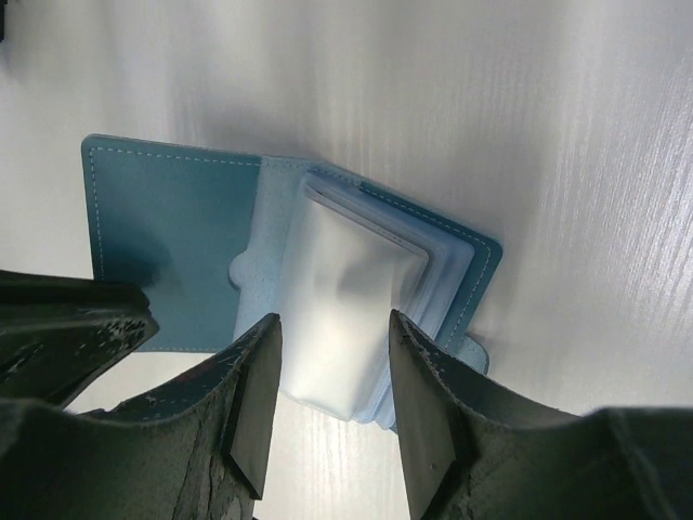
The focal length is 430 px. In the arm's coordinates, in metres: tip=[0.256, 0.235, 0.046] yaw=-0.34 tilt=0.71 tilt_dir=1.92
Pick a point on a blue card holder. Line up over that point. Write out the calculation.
Blue card holder: at (179, 213)
Where the gripper would land: (361, 299)
Error right in the picture ~ -0.068 m
Error up in the picture ~ 0.031 m
Picture right, in the arm's axes = (cos(yaw), sin(yaw)) = (cos(-0.34), sin(-0.34)) = (0.943, -0.333)
Picture up, in the arm's axes = (-sin(yaw), cos(yaw)) = (0.333, 0.943)
Move = error right * picture right + error up * picture up = -0.068 * (0.943, -0.333) + 0.031 * (0.333, 0.943) = (-0.054, 0.052) m
Target = tip + move = (0.256, 0.235) + (-0.054, 0.052) = (0.202, 0.287) m
Length of the move = sqrt((-0.054)**2 + 0.052**2) = 0.075 m
Lined up already (within 0.02 m)? 0.075 >= 0.02, so no
